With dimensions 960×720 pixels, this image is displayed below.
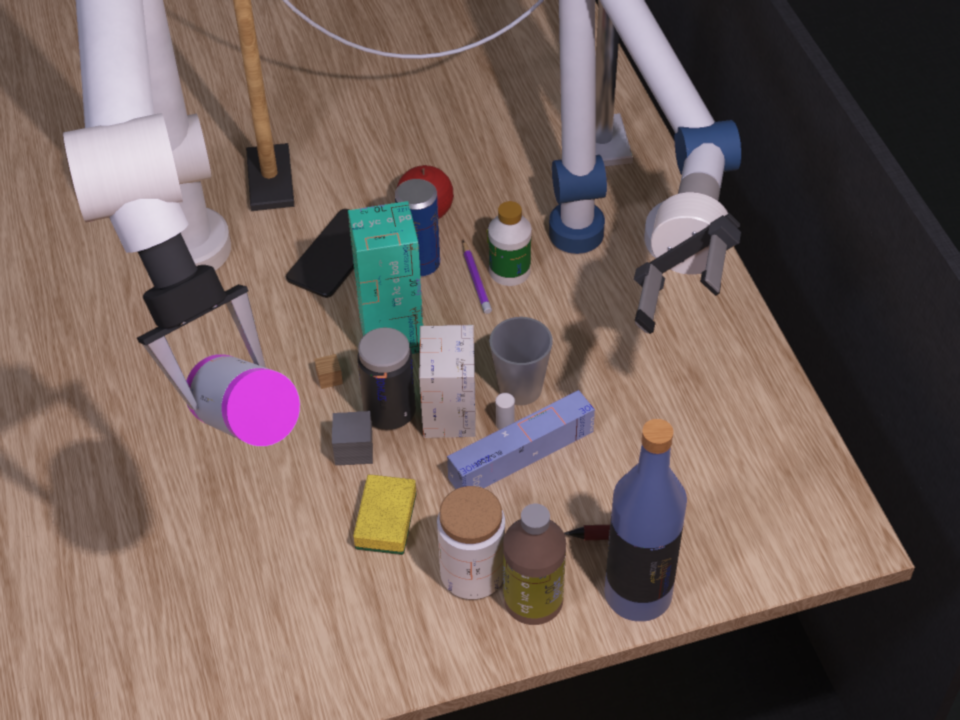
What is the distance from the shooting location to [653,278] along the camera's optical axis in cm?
167.1

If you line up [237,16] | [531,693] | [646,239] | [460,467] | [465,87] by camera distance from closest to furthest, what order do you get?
[460,467] → [237,16] → [646,239] → [465,87] → [531,693]

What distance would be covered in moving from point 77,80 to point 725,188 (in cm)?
97.9

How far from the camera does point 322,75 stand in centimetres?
235.0

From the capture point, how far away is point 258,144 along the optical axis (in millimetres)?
2149

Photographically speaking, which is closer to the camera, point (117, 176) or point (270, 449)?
point (117, 176)

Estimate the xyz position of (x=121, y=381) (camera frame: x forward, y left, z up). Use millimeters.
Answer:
(1992, 446, -27)

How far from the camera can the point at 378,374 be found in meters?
1.85

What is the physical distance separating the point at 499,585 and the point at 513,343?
12.51 inches

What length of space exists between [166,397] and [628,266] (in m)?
0.62

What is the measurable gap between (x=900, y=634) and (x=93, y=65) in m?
1.34

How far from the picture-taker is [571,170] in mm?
2027

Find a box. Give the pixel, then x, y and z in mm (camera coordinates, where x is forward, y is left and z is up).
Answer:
(387, 270), at (1885, 109, 105)

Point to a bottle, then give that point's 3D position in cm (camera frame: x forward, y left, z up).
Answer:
[534,567], at (167.5, -5.7, -21.7)

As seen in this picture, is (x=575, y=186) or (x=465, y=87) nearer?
(x=575, y=186)

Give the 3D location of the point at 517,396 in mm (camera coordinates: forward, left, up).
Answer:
(1942, -45, -44)

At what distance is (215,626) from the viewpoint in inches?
69.72

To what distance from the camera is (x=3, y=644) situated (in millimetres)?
1760

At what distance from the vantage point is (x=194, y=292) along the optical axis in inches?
57.81
